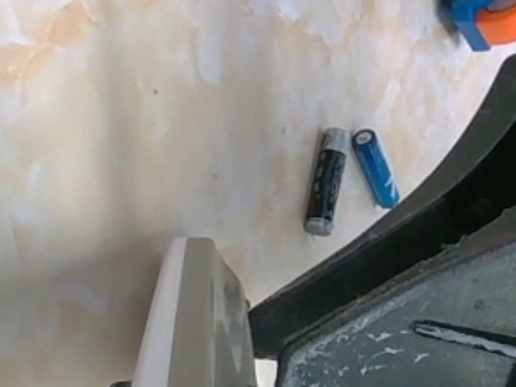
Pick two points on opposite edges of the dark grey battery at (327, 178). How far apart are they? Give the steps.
Real span ~ 4.4 cm
Edge pixels: (316, 236), (337, 129)
Span in the image = sqrt((337 - 316)**2 + (236 - 129)**2) = 109 px
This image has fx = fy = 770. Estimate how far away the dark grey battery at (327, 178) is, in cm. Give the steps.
Distance = focal length * real span / span in the image = 770 * 4.4 / 109 = 31.1 cm
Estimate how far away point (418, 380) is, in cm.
18.8
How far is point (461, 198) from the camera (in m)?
0.22
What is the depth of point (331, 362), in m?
0.18
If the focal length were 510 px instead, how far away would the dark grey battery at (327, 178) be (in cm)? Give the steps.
Distance = focal length * real span / span in the image = 510 * 4.4 / 109 = 20.6 cm
